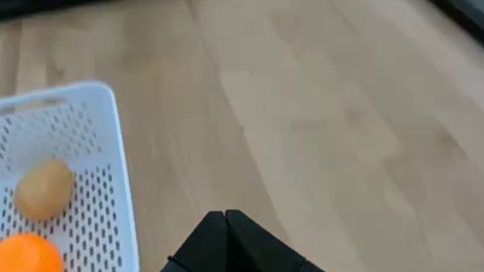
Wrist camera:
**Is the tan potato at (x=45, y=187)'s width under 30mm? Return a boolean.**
False

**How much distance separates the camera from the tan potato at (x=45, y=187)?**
319mm

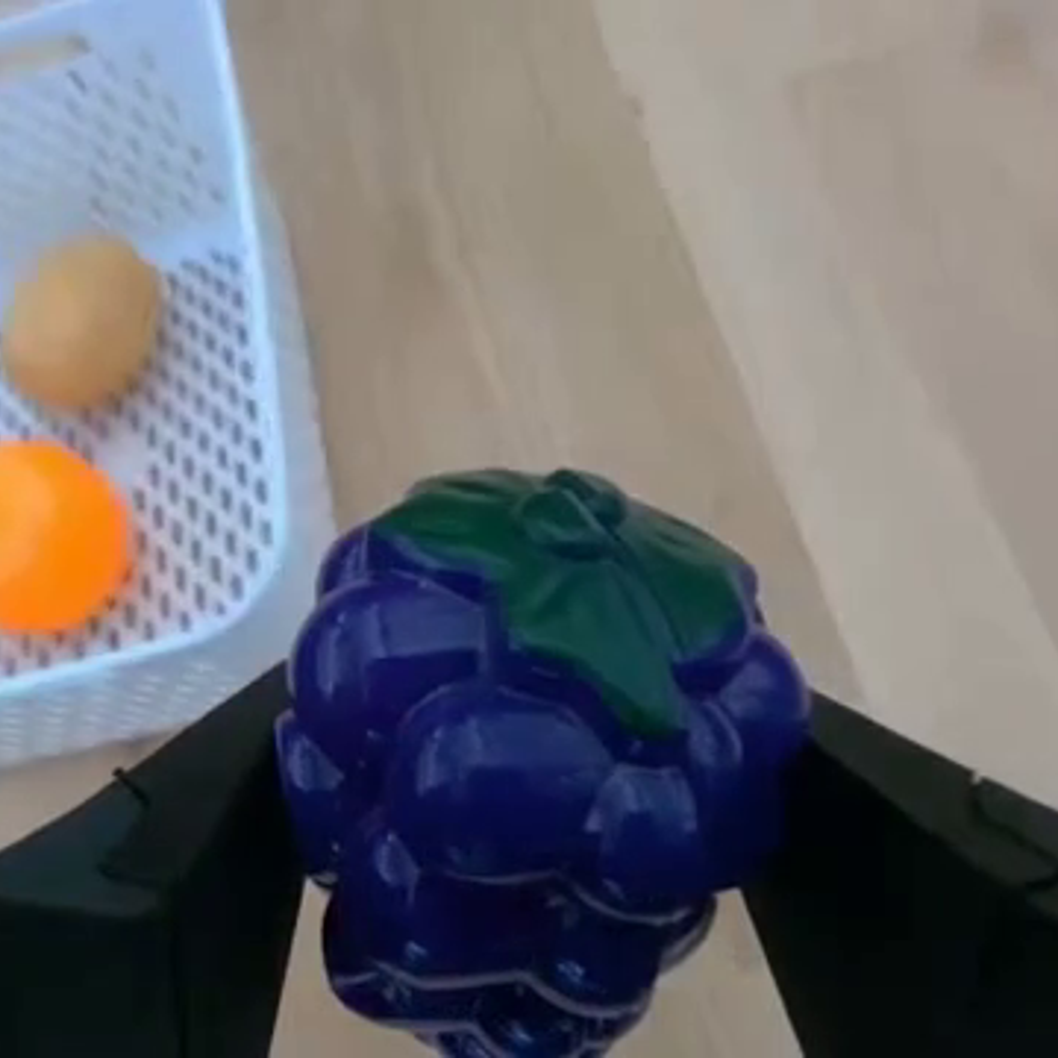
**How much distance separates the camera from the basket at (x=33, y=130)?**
287mm

